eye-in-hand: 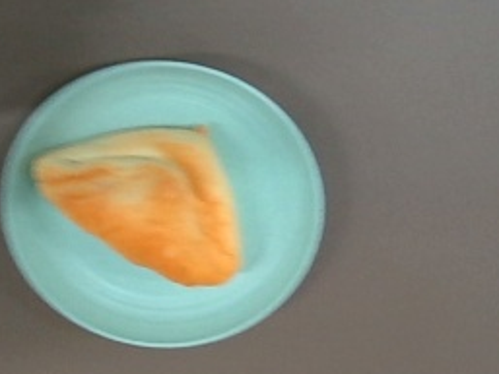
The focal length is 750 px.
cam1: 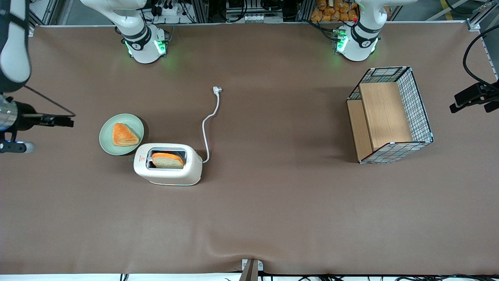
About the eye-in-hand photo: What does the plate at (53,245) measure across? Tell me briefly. That'd be about 8.0 inches.
